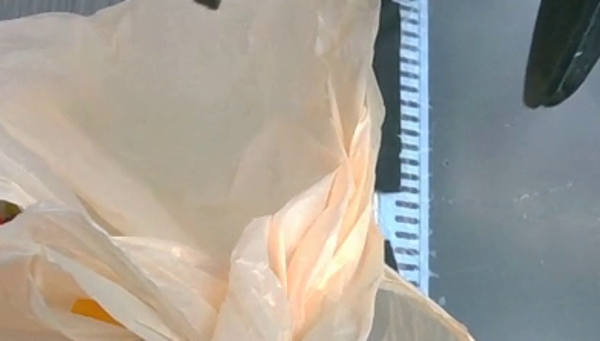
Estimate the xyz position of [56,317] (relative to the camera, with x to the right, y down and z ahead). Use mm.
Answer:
(-45, 27, 118)

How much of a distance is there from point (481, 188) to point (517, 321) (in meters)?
0.10

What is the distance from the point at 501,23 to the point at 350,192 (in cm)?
45.7

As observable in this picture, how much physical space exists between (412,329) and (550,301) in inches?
12.61

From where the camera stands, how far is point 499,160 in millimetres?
503

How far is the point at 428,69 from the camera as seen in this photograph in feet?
1.66

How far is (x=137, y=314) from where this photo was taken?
0.354ft

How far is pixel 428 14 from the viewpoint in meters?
0.52

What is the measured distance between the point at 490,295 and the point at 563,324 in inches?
2.56

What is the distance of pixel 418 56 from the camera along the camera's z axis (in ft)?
1.66

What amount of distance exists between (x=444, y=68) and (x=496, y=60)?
49 mm

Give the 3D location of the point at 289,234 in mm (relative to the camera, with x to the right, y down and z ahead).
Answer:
(-2, 11, 113)

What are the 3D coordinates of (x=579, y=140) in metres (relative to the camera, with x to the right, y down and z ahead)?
(0.220, -0.022, 0.534)

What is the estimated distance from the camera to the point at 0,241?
120 mm

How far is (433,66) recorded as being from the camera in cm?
50.7

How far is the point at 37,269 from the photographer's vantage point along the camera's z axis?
120mm

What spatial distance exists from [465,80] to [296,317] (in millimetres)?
436

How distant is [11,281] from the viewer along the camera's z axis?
12.1 centimetres
